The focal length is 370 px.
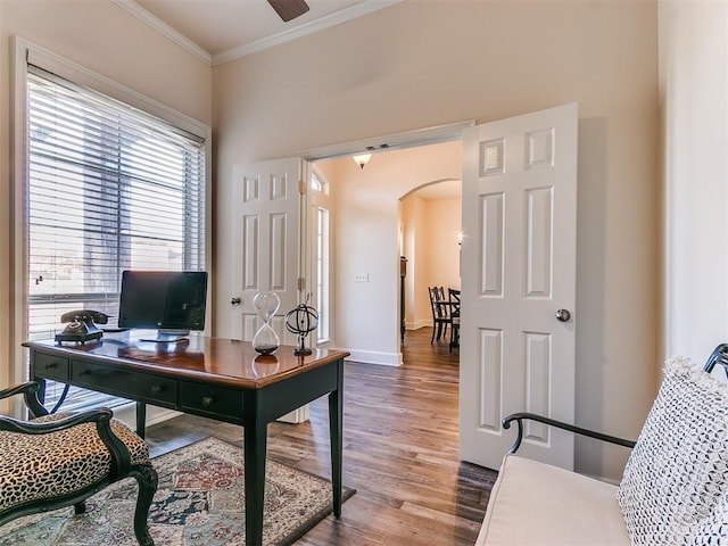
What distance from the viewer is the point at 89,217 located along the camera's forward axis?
251 centimetres

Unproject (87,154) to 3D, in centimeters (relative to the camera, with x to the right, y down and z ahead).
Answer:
(-186, -80, 248)

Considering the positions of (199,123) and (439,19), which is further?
(199,123)

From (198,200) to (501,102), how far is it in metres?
2.60

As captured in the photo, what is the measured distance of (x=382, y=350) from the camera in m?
4.99

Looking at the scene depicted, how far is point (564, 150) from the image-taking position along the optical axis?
2.03 m

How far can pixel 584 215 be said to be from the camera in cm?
212

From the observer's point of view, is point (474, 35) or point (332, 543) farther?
point (474, 35)

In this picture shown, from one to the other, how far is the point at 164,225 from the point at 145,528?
2.26 m

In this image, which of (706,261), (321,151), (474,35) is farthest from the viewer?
(321,151)

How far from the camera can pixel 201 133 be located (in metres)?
3.32

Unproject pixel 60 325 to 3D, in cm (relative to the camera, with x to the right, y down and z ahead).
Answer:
(-194, 34, 236)

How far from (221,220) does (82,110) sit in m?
1.25

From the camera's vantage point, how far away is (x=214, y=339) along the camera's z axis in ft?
7.29

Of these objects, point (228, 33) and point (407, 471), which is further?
point (228, 33)

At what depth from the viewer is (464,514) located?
182 centimetres

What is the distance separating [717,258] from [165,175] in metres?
3.46

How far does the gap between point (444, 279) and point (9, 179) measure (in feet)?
25.6

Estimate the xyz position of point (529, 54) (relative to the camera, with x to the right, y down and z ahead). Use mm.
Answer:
(1008, -1333, 2252)

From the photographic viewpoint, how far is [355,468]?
2273 millimetres

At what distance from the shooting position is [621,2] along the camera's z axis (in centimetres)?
202

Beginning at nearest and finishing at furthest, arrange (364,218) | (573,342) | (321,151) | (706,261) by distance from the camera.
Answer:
(706,261)
(573,342)
(321,151)
(364,218)

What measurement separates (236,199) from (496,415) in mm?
2607
